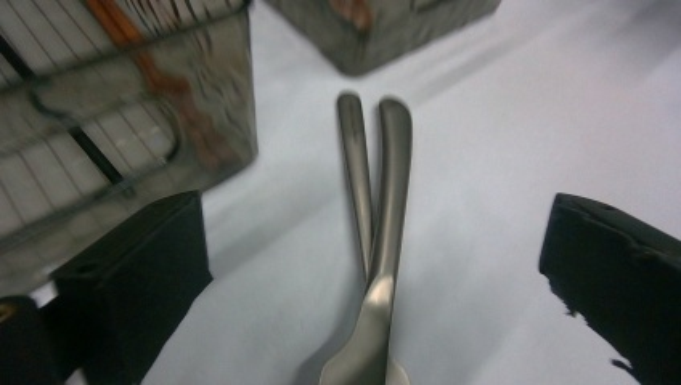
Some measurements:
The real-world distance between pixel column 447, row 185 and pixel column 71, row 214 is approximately 151 mm.
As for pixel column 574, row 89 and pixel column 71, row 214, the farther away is pixel column 574, row 89.
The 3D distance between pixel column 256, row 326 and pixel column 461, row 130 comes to 145 mm.
